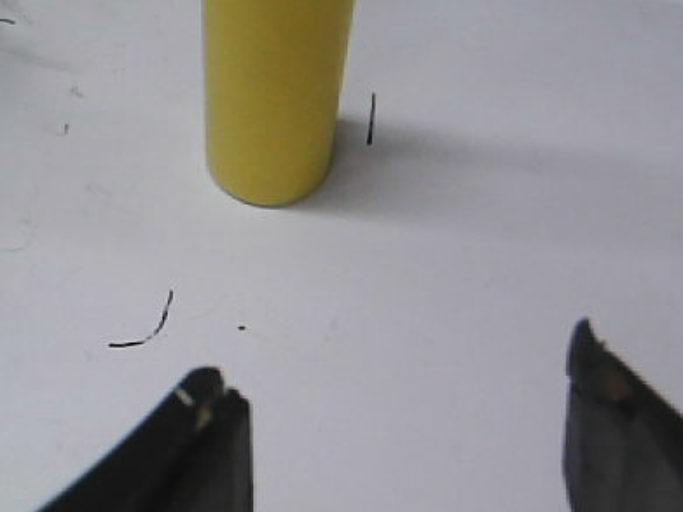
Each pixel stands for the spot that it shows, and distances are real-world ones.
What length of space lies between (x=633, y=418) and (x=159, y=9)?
45.3 cm

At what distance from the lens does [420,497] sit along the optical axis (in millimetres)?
361

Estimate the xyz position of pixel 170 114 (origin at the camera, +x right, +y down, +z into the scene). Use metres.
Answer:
(-0.090, -0.075, 0.453)

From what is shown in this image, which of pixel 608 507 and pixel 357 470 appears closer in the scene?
pixel 608 507

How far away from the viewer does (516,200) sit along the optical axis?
45.0 centimetres

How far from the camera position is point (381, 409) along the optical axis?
0.38 metres

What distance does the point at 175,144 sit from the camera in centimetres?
44.3

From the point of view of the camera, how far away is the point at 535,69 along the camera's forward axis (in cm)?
50.6

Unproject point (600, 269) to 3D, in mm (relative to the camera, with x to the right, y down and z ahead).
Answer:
(131, 7, 431)

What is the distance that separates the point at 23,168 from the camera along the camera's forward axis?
1.394ft

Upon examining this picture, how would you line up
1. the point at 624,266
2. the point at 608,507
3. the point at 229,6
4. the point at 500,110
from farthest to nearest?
the point at 500,110 > the point at 624,266 > the point at 229,6 > the point at 608,507

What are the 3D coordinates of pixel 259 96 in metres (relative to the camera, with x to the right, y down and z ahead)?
(-0.035, -0.067, 0.360)

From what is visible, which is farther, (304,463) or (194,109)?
(194,109)

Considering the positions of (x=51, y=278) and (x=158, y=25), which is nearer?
(x=51, y=278)

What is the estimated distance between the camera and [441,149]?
464mm

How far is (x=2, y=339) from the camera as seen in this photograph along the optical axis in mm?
378

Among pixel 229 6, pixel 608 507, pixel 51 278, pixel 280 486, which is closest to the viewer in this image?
pixel 608 507

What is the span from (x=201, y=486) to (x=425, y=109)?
0.40m

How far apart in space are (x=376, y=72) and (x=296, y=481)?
238 mm

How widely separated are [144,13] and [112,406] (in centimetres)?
23.6

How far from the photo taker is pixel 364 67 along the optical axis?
49.0 cm

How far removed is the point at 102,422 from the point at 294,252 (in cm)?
11.4

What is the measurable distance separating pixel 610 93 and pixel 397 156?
0.476ft
